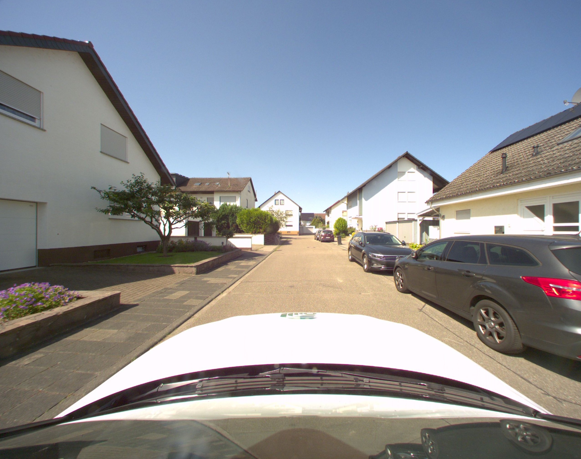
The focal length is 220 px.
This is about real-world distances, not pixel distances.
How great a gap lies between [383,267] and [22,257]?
11.7 m

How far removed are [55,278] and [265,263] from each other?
672cm

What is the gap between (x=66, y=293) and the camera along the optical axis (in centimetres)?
395

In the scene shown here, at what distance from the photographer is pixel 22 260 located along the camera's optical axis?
286 inches

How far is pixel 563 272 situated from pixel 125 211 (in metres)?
11.3

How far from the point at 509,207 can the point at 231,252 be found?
12.8 metres

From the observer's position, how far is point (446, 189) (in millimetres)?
13501

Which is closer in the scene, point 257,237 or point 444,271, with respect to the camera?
point 444,271

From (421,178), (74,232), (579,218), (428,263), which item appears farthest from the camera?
(421,178)

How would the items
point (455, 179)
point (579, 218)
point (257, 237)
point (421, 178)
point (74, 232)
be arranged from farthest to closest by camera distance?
point (421, 178) > point (257, 237) > point (455, 179) > point (74, 232) > point (579, 218)

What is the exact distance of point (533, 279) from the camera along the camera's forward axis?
2396 mm

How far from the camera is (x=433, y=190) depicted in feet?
104

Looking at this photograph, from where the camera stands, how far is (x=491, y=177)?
10.3m

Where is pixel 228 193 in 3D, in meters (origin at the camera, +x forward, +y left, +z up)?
(33.55, 9.31, 5.36)

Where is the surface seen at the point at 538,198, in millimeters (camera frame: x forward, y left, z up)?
(8206, -9468, 1160)

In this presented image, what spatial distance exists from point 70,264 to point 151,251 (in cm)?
502

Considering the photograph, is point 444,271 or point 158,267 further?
point 158,267

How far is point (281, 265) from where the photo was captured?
974 centimetres

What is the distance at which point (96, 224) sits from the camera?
9397 millimetres

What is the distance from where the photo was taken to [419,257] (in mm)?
4932

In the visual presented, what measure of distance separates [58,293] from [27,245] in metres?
6.02

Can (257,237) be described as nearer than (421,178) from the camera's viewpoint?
Yes

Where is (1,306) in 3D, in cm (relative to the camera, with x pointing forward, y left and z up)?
(331, 419, -110)
